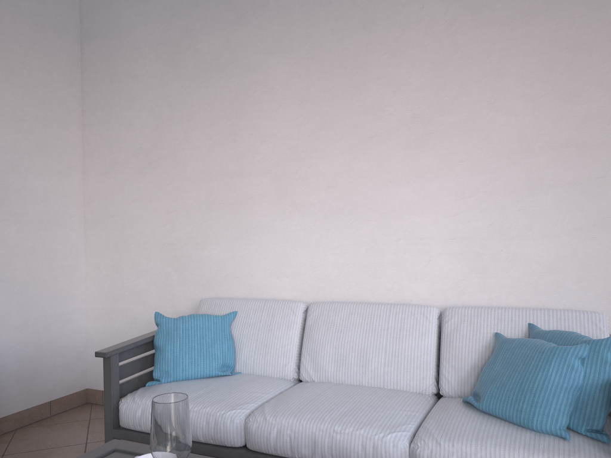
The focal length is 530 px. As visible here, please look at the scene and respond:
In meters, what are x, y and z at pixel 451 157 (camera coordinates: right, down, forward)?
(0.70, -0.35, 2.55)

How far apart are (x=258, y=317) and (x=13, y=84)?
2038 millimetres

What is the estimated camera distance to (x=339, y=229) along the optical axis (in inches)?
110

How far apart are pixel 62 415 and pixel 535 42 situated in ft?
11.2

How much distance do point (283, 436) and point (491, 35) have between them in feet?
6.56

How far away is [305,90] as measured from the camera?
2883mm

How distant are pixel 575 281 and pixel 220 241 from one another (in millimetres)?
1873

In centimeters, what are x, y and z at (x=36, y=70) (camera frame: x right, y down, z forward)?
(-168, -99, 329)

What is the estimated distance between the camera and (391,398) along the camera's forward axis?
7.21 feet

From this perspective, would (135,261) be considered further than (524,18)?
Yes

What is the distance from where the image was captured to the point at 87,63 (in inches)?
141

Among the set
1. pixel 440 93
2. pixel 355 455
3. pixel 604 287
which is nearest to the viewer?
pixel 355 455

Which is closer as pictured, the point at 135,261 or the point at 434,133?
the point at 434,133

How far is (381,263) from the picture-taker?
2701mm

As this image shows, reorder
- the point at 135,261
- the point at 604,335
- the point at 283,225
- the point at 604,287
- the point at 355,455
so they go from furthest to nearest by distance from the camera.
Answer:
the point at 135,261 → the point at 283,225 → the point at 604,287 → the point at 604,335 → the point at 355,455

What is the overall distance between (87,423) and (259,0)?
2.69 metres

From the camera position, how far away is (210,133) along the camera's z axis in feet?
10.3

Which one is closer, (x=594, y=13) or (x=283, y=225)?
(x=594, y=13)

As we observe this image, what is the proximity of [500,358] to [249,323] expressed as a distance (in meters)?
1.26

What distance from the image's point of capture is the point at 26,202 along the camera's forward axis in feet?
10.5

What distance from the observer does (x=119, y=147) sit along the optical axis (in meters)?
3.46

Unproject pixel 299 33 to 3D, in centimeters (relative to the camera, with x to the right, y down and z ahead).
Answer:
(-3, -107, 290)

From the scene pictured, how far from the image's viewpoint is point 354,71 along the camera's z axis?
276cm
